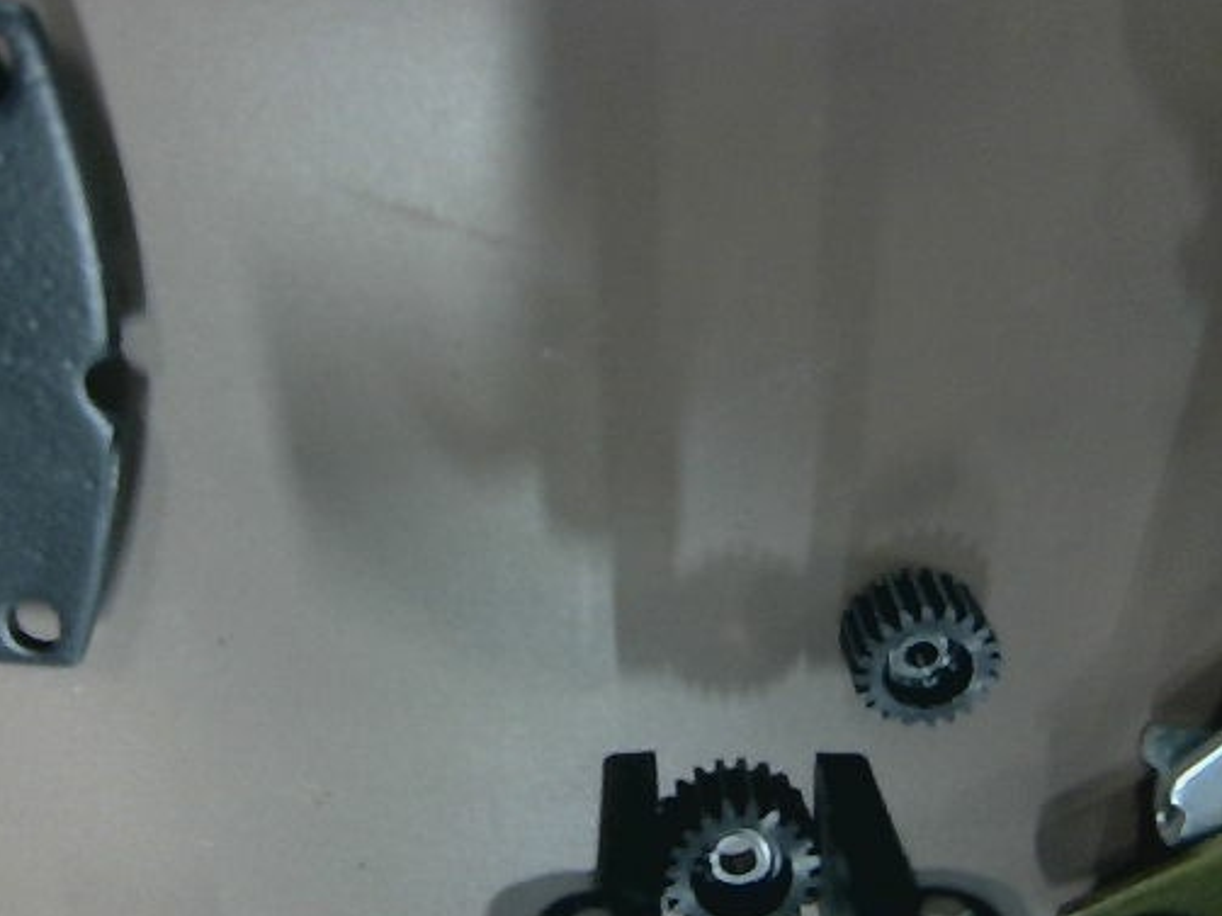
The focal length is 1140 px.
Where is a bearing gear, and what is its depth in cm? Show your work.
Location: (919, 645)
Edge pixels: (880, 579), (955, 715)
Size in the image = √((955 - 880)² + (715 - 579)²) = 155 px
Actual size ≈ 2.4 cm
Distance from the camera = focal length · actual size / size in the image = 1140 · 2.4 / 155 = 17.7 cm
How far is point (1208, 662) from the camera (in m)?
0.186
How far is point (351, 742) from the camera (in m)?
0.184
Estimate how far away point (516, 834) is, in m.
0.195
